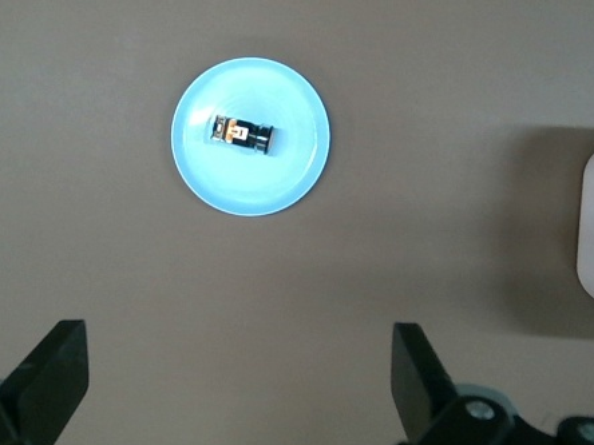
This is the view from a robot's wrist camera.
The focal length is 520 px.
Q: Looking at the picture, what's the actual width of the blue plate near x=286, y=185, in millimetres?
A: around 189 mm
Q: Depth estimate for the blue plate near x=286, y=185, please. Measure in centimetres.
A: around 62.2 cm
